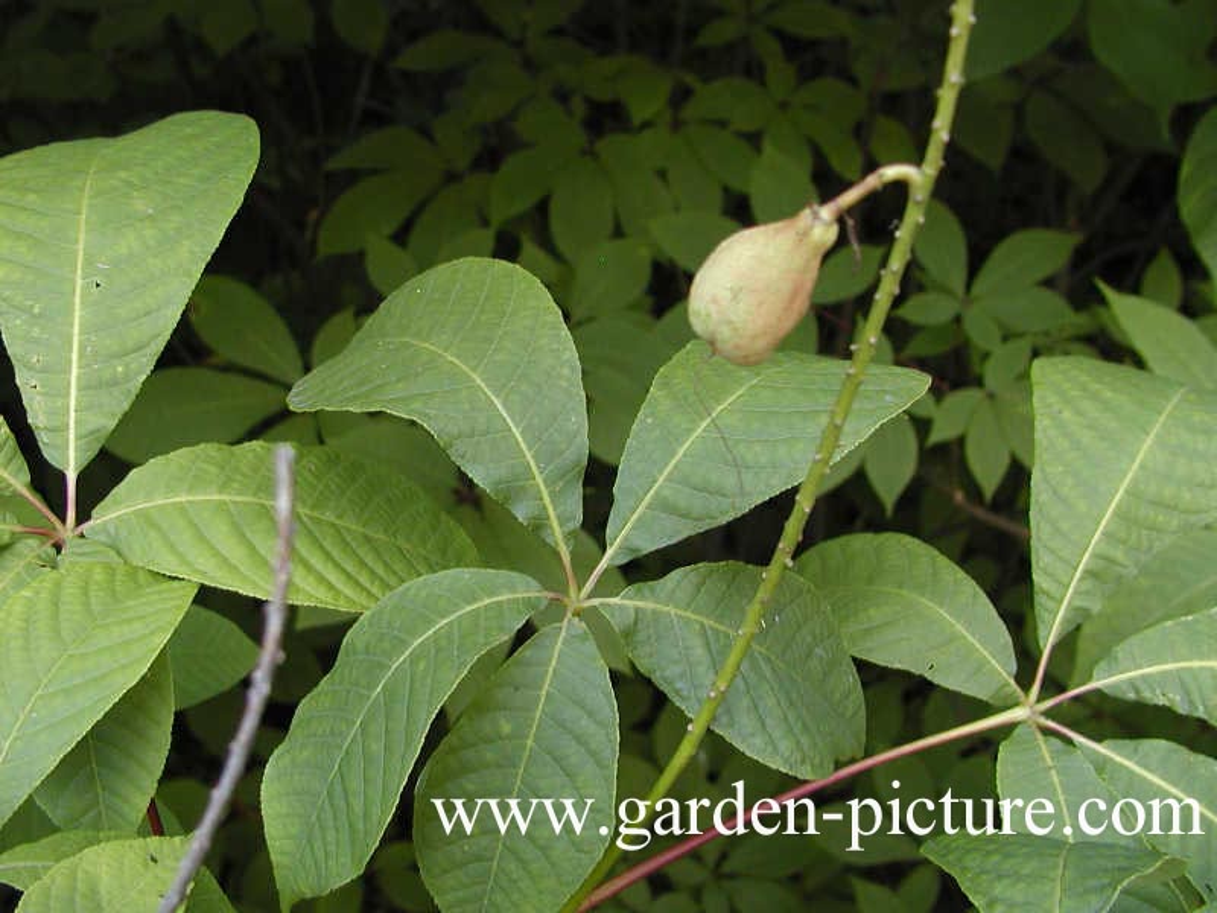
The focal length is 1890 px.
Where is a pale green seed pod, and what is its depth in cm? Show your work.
Position in the image: (759, 285)
Endpoints: (709, 343), (817, 215)
Span in the image = √((817 - 709)² + (343 - 215)²) = 167 px
True span ≈ 4.9 cm
Depth = focal length × true span / span in the image = 1890 × 4.9 / 167 = 55.5 cm
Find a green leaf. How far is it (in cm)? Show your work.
Position in the image: (242, 533)
Endpoints: (96, 508), (470, 545)
Span in the image = √((470 - 96)² + (545 - 508)²) = 376 px
True span ≈ 13.2 cm
Depth = focal length × true span / span in the image = 1890 × 13.2 / 376 = 66.4 cm
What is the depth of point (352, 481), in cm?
68.5
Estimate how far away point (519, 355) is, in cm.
69.6
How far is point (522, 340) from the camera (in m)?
0.698
